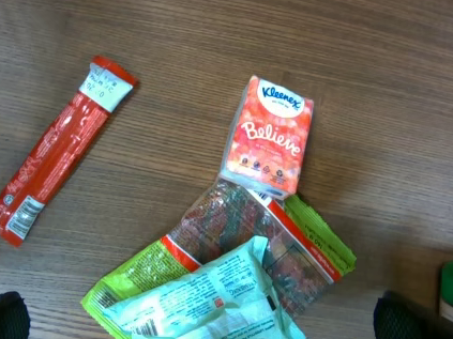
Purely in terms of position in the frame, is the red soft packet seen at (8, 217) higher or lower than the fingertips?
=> higher
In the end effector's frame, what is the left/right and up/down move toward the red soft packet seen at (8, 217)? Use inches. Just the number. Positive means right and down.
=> (-5.6, 2.3)
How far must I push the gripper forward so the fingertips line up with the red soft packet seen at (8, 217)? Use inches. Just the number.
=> 5.7
